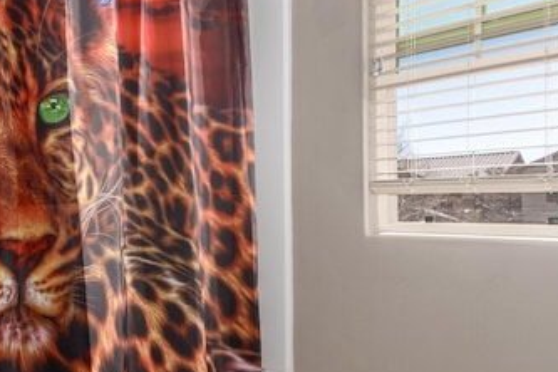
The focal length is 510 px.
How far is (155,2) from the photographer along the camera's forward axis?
1311 mm

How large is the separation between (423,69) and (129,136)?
0.86 m

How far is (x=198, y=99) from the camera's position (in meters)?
1.47

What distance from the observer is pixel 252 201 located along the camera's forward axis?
59.2 inches

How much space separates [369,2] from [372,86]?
25 centimetres

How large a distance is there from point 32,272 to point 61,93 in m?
0.38

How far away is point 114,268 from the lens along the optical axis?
103cm

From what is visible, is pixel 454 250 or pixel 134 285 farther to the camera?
pixel 454 250

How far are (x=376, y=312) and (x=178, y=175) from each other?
74 centimetres

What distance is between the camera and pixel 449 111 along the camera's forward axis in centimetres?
153

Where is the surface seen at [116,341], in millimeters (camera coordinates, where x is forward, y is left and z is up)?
(1018, 342, -326)

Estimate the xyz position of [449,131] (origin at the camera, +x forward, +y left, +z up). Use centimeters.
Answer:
(153, -46, 15)

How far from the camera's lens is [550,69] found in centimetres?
139

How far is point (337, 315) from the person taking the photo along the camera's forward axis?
1650mm

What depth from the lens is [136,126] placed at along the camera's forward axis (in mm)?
1231

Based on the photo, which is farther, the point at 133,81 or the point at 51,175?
the point at 133,81

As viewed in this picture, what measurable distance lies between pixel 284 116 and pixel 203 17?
43 centimetres

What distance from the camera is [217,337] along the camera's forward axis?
1.47 metres

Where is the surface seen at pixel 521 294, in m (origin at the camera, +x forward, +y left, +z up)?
(1.38, -0.59, -0.27)

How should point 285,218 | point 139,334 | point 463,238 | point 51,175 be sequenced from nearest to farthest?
point 51,175
point 139,334
point 463,238
point 285,218

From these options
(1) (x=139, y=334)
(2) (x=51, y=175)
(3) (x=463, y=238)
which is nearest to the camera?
(2) (x=51, y=175)

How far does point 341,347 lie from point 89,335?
90 centimetres

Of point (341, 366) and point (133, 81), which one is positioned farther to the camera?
point (341, 366)
